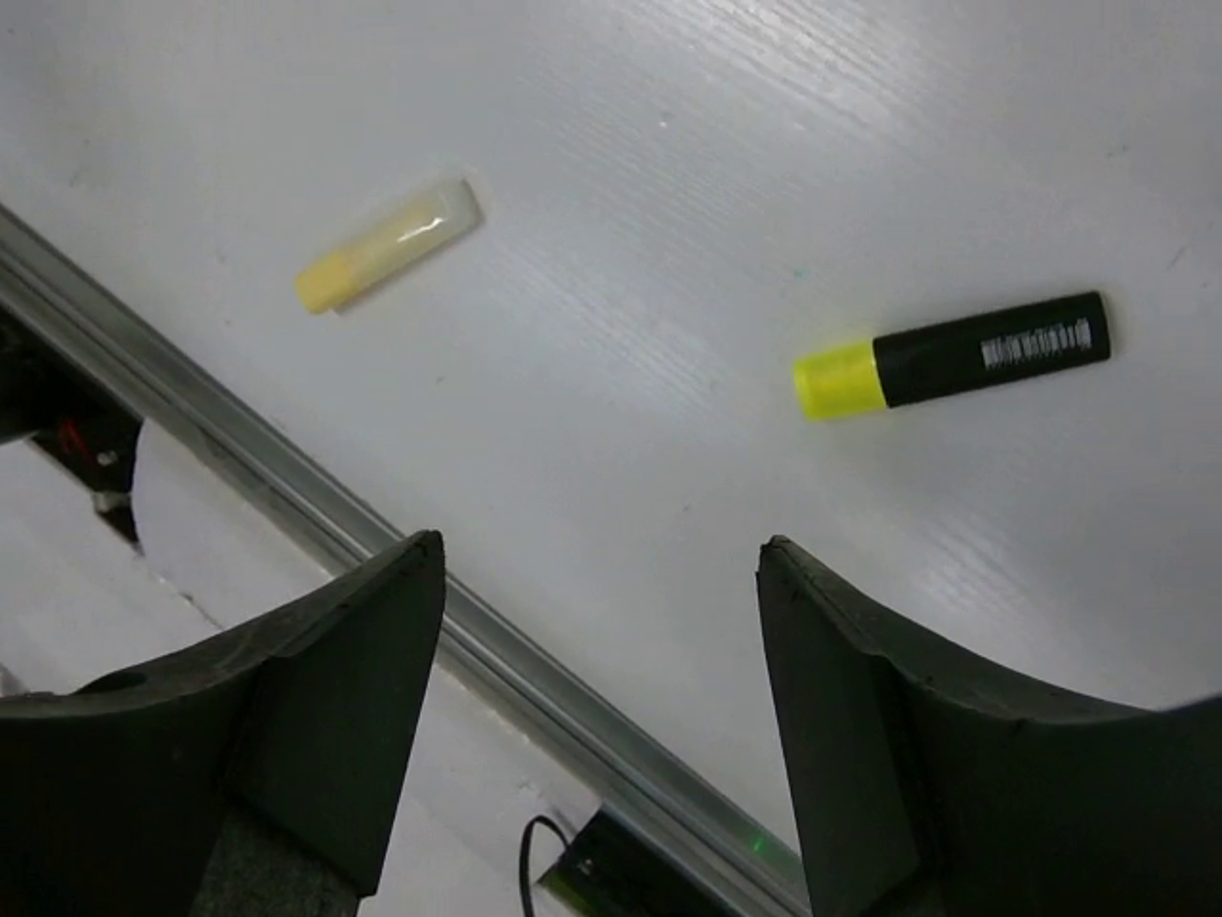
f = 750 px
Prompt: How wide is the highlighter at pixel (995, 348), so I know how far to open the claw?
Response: 1.0 inches

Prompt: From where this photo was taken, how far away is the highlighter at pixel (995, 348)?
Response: 10.0 inches

